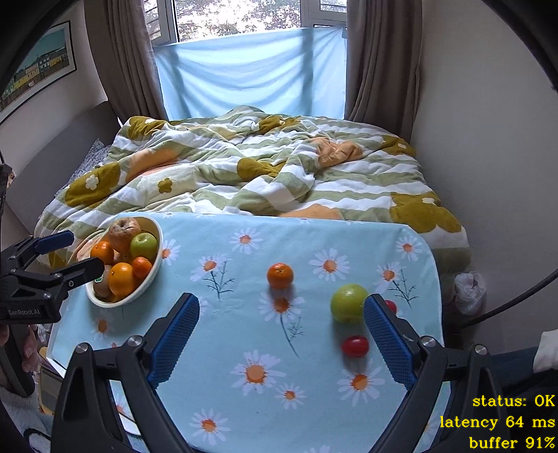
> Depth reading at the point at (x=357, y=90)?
About 1009 millimeters
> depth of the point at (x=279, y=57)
About 1000 millimeters
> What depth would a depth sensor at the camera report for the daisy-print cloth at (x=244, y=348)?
About 251 millimeters
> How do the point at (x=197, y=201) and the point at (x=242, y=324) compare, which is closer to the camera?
The point at (x=242, y=324)
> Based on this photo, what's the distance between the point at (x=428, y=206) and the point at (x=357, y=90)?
About 965 millimeters
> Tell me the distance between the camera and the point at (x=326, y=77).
About 1085 millimeters
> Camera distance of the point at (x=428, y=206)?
About 488 millimeters
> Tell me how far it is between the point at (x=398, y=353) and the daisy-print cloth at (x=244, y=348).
About 226 millimeters
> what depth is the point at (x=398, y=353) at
About 69 millimeters
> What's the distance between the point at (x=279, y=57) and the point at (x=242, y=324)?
About 1461 millimeters
